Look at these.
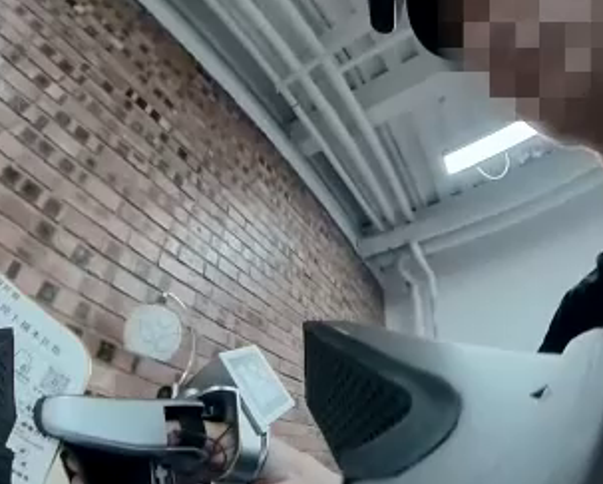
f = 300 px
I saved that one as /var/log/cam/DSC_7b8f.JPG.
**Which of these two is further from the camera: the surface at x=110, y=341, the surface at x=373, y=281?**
The surface at x=373, y=281.

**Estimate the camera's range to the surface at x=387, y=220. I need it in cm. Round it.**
282 cm.

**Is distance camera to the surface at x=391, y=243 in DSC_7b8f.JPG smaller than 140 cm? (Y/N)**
N.

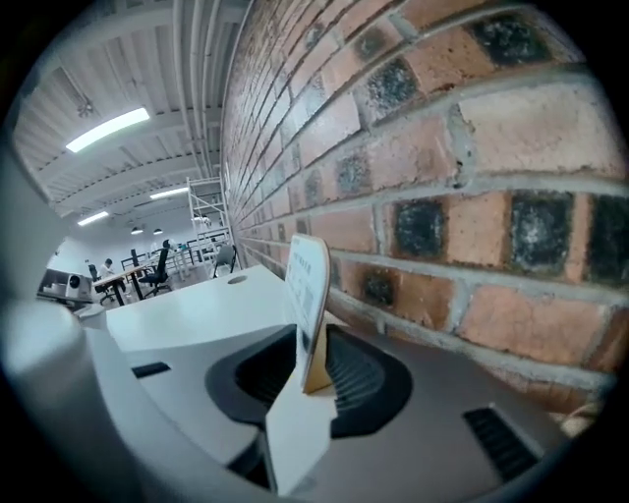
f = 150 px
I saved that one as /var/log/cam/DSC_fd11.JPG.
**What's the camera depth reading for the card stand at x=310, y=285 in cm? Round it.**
10 cm.

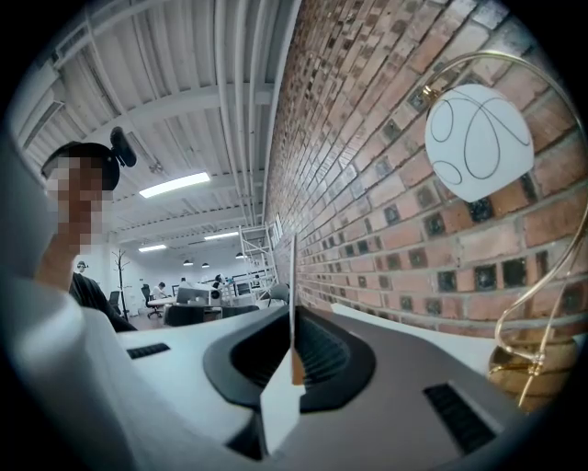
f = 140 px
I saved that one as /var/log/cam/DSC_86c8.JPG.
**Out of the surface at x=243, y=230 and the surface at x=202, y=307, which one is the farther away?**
The surface at x=243, y=230.

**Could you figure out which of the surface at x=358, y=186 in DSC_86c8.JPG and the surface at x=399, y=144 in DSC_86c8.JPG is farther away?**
The surface at x=358, y=186 in DSC_86c8.JPG.

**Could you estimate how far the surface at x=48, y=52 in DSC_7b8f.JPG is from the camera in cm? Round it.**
54 cm.

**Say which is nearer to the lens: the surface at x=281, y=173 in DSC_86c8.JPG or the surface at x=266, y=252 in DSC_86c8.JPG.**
The surface at x=281, y=173 in DSC_86c8.JPG.

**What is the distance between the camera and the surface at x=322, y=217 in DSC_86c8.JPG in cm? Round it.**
68 cm.

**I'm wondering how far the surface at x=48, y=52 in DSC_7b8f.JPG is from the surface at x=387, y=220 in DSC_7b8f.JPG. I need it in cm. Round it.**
272 cm.

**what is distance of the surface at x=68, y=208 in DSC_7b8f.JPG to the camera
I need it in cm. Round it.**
57 cm.

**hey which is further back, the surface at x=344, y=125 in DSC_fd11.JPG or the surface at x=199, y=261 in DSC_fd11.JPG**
The surface at x=199, y=261 in DSC_fd11.JPG.

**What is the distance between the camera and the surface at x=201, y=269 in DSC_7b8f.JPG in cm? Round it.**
98 cm.

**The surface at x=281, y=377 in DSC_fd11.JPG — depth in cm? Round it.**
8 cm.

